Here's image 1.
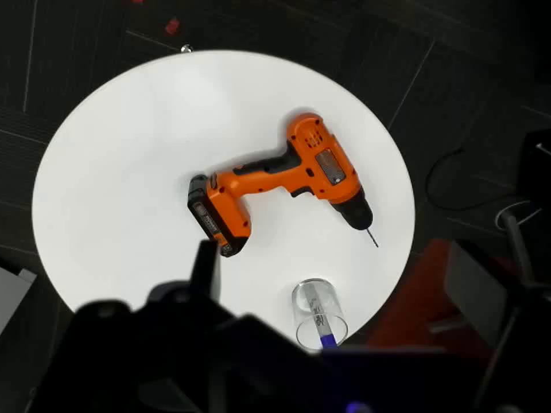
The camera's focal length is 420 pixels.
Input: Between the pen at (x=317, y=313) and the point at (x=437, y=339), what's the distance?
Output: 146.8 centimetres
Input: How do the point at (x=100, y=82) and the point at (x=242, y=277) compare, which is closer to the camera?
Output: The point at (x=242, y=277)
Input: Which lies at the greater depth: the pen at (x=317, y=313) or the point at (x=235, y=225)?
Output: The pen at (x=317, y=313)
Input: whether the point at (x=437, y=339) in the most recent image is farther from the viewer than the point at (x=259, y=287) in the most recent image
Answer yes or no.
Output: Yes
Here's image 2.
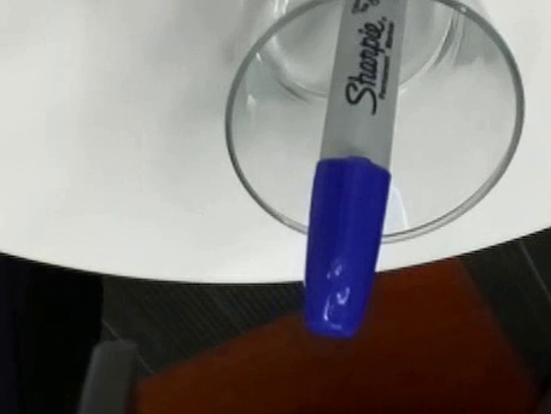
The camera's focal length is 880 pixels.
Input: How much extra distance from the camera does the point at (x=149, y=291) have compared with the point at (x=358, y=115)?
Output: 112.1 centimetres
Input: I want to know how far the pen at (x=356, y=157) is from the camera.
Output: 26.5 centimetres
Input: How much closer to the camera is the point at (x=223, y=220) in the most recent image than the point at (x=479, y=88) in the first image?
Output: 99.5 centimetres
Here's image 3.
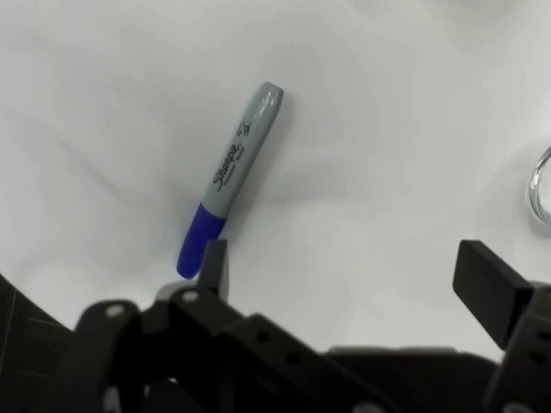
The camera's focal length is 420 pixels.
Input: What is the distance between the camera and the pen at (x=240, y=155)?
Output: 26.3 centimetres
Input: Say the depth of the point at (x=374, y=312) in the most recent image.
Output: 32.8 centimetres
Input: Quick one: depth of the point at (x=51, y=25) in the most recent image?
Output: 23.1 centimetres
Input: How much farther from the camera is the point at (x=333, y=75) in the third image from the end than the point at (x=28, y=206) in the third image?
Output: 102.9 centimetres
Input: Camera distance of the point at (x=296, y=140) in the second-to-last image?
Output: 30.7 centimetres
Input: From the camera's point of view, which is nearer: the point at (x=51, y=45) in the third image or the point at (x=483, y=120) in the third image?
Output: The point at (x=51, y=45) in the third image
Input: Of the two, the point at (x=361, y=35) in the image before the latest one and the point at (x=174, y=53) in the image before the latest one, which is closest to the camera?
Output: The point at (x=361, y=35) in the image before the latest one
